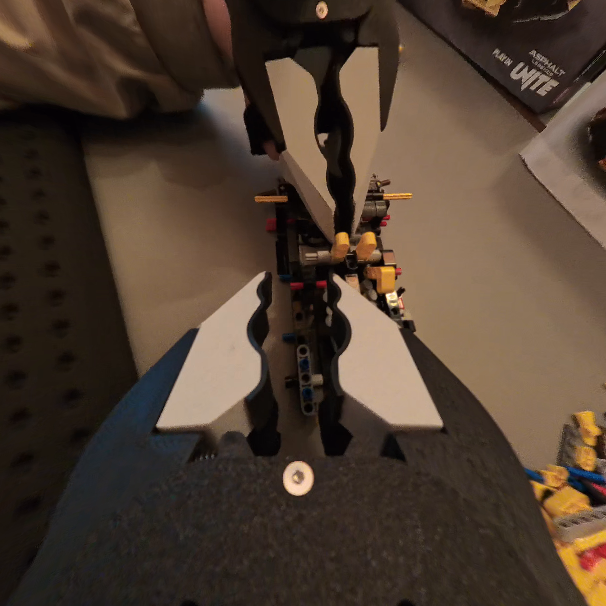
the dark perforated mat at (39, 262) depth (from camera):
16 centimetres
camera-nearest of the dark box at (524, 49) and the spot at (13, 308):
the spot at (13, 308)
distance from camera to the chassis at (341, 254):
15 centimetres
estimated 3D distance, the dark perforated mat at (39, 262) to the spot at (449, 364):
29 centimetres
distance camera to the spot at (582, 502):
15 centimetres
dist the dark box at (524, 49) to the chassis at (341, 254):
41 centimetres
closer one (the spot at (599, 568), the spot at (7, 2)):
the spot at (599, 568)
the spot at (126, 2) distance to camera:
16 centimetres
